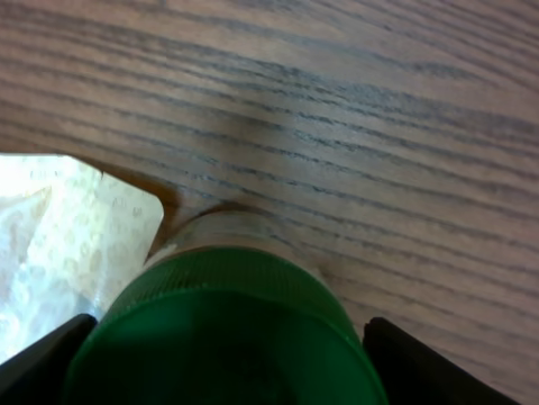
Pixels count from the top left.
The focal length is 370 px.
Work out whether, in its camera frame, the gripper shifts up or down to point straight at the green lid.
Up.

